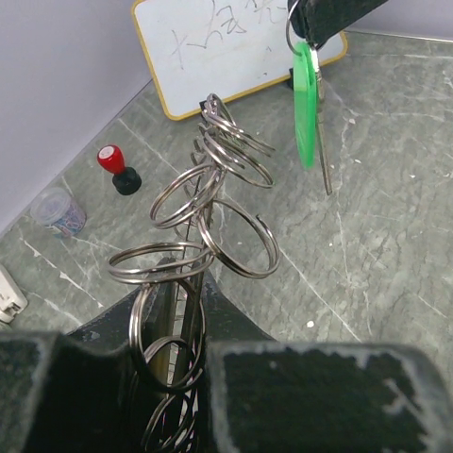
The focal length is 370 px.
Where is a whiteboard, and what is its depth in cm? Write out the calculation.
Pixel: (224, 47)
Edge pixels: (148, 61), (286, 46)
Apparent size = √((286 - 148)² + (61 - 46)²) = 139 px
True size ≈ 22.1 cm
Distance = focal length × true size / apparent size = 370 × 22.1 / 139 = 58.8 cm
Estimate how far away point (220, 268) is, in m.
0.452
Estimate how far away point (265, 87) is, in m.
0.581
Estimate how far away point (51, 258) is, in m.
0.546
